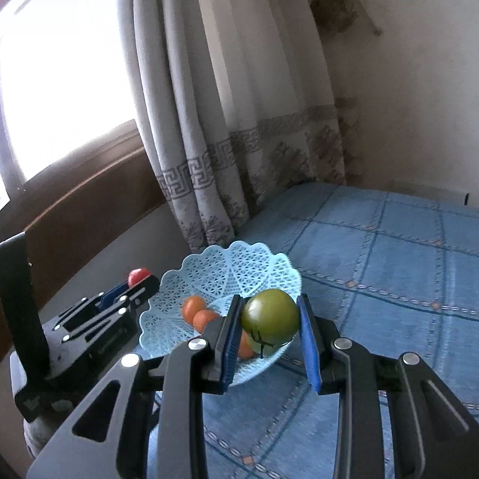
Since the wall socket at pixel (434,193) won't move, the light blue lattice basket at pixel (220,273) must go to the right in the image to meet it.
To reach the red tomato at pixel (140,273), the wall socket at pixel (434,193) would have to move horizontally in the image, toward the left.
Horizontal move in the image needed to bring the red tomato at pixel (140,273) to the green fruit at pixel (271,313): right.
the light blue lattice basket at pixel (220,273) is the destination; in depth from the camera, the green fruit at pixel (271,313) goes farther
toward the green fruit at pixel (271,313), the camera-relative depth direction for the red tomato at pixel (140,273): closer
